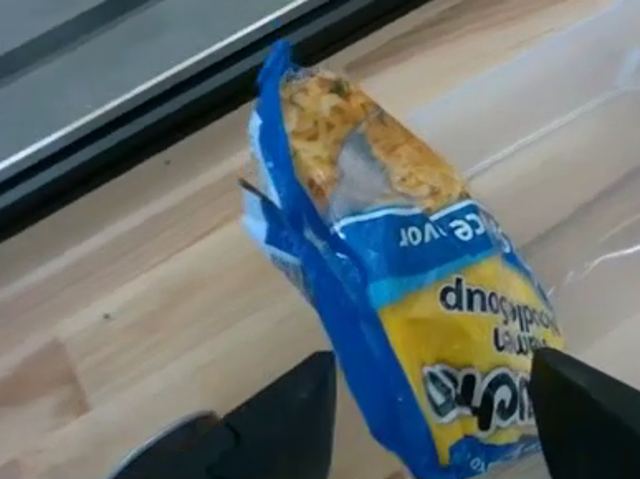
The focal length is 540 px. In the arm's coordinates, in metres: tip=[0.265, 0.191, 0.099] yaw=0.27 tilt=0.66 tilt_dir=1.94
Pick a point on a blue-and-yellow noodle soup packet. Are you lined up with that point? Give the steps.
Blue-and-yellow noodle soup packet: pixel (415, 339)
Going straight down, the gripper lands at: (435, 377)
Gap right in the picture ≈ -0.005 m
Gap up in the picture ≈ 0.009 m
Picture right, in the arm's axes = (cos(yaw), sin(yaw)) = (cos(0.27), sin(0.27)) = (0.964, 0.267)
Picture up, in the arm's axes = (-sin(yaw), cos(yaw)) = (-0.267, 0.964)
Move = gap right * picture right + gap up * picture up = -0.005 * (0.964, 0.267) + 0.009 * (-0.267, 0.964) = (-0.007, 0.007) m
New position = tip + move = (0.265, 0.191) + (-0.007, 0.007) = (0.258, 0.198) m
Distance to move = sqrt((-0.007)^2 + 0.007^2) = 0.010 m
Lined up (within 0.02 m)? 0.010 < 0.02, so yes
